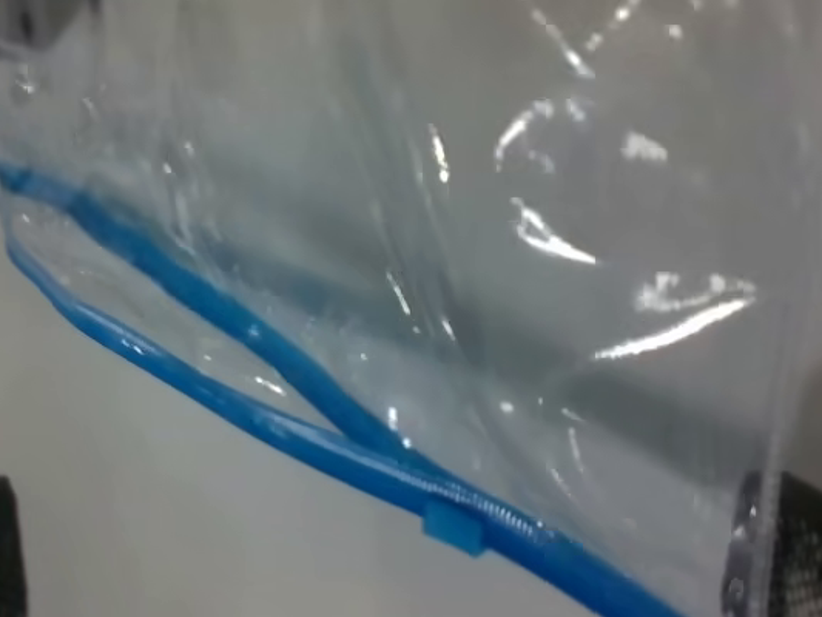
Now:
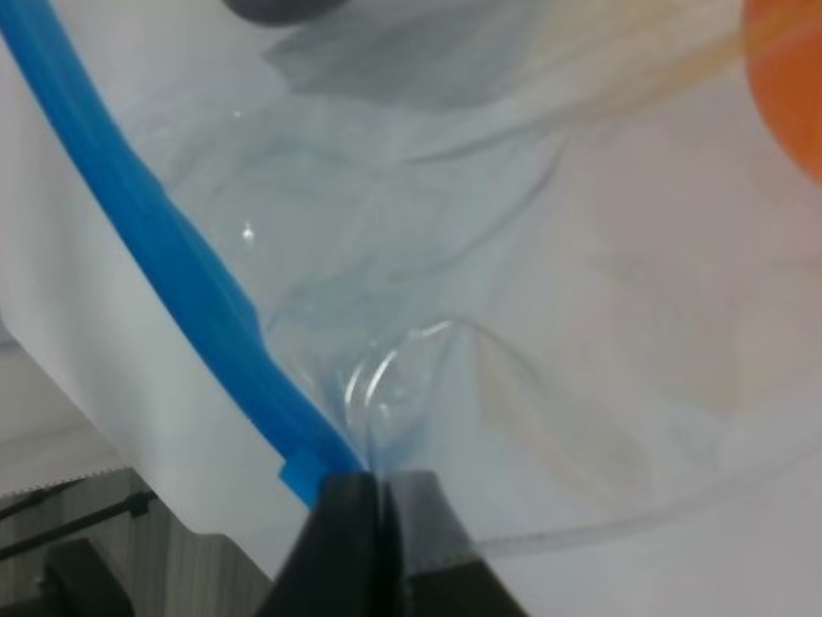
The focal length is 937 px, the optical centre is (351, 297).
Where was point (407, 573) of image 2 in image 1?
on the gripper
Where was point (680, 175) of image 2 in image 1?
out of view
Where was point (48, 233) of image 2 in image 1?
out of view
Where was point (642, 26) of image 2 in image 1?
out of view
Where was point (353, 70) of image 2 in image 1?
out of view
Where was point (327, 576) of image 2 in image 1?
on the gripper
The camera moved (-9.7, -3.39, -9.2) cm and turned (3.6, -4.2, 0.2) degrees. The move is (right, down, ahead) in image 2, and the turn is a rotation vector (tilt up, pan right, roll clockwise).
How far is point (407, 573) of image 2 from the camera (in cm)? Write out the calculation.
Same point in image 1: it moves with the camera, so can't triangulate
Depth ≈ 9.2 cm
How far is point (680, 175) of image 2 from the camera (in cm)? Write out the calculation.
Same point in image 1: out of view, so can't triangulate
Depth ≈ 27.8 cm
